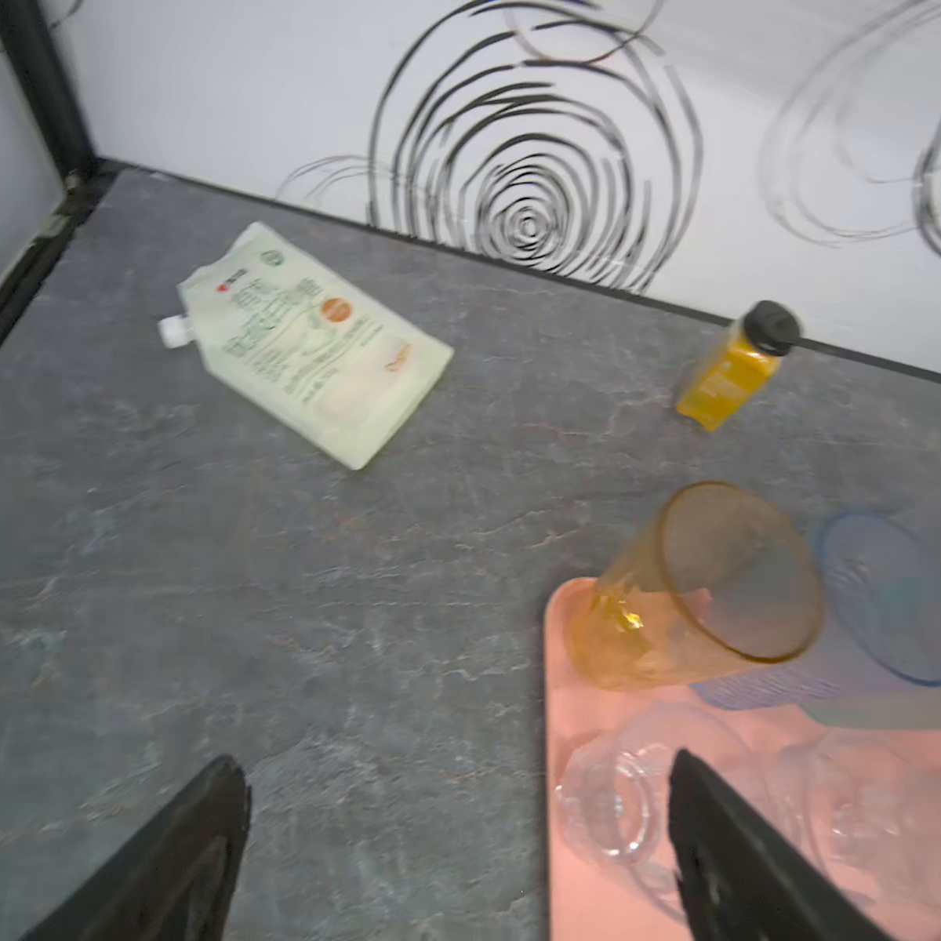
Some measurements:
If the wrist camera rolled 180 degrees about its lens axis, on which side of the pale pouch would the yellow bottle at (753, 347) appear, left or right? left
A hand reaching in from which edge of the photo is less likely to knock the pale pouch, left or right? right
